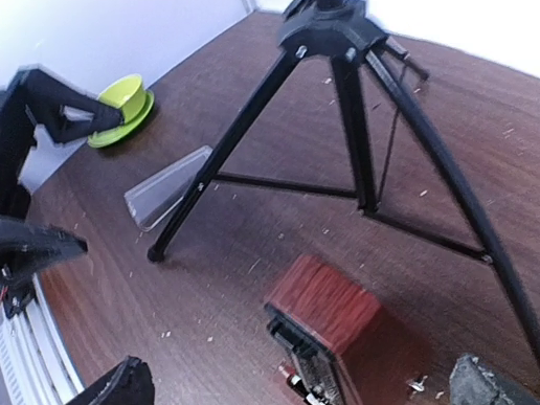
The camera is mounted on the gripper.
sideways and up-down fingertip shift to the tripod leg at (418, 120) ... Right 6.6 centimetres, up 4.8 centimetres
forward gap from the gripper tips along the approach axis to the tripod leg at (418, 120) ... 12.3 centimetres
